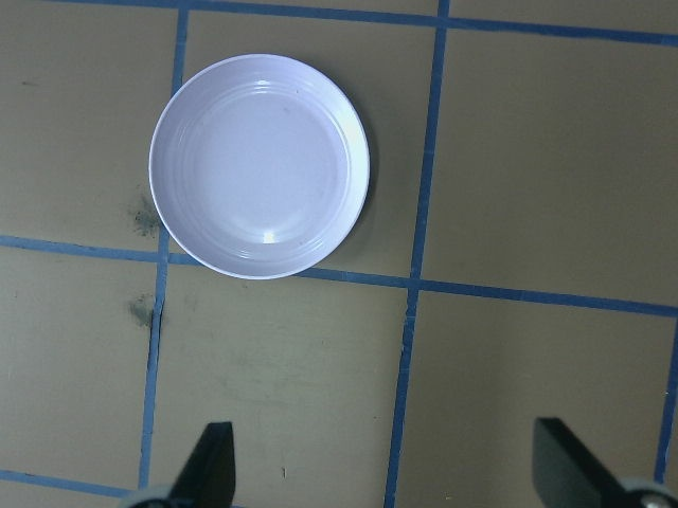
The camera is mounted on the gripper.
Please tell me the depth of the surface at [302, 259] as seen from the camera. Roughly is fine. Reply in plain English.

In camera coordinates, the surface at [302, 259] has a depth of 44cm.

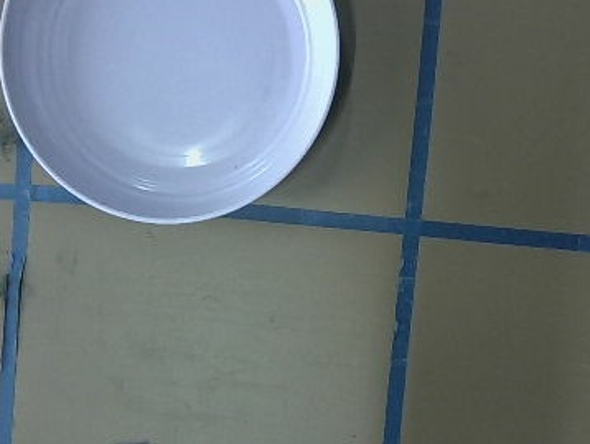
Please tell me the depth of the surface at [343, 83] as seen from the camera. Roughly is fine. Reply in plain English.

In camera coordinates, the surface at [343, 83] has a depth of 45cm.

